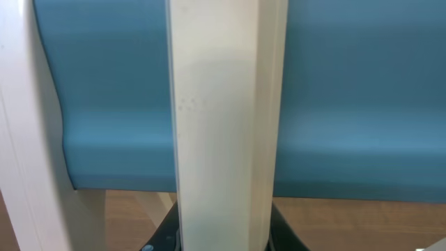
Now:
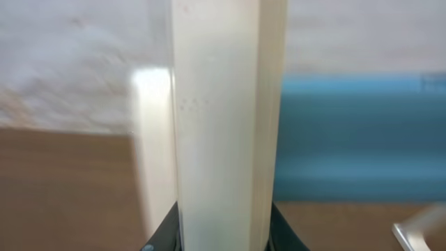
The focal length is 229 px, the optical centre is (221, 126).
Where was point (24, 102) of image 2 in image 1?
out of view
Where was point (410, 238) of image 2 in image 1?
out of view
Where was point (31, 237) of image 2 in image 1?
out of view
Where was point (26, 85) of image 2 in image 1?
out of view
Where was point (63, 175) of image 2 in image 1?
out of view
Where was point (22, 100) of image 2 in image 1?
out of view
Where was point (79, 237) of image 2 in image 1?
out of view
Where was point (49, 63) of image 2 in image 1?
out of view
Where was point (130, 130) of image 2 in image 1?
hidden
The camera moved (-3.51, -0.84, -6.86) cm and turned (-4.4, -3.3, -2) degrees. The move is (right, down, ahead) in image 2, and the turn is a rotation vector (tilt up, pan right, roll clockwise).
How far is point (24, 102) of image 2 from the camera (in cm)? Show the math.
Match in image 1: out of view, so can't triangulate
Depth ~ 53.7 cm
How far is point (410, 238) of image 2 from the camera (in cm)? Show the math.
Match in image 1: out of view, so can't triangulate
Depth ~ 29.3 cm
